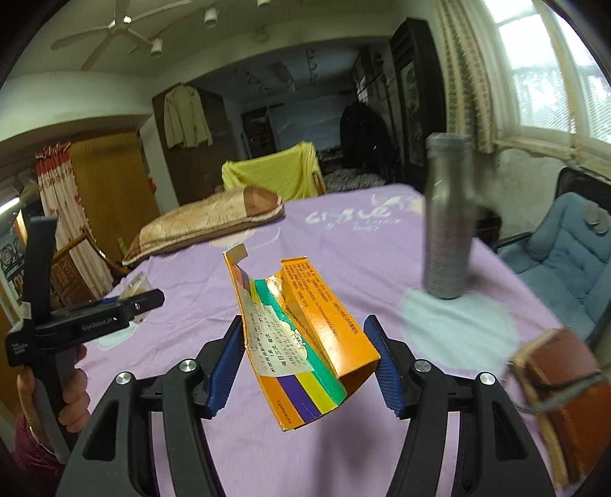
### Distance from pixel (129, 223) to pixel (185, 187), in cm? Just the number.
75

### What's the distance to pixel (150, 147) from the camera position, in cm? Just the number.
199

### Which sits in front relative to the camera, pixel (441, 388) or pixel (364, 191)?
pixel (441, 388)

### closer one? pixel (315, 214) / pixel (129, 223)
pixel (315, 214)

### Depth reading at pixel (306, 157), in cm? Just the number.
127

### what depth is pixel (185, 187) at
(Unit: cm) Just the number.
226

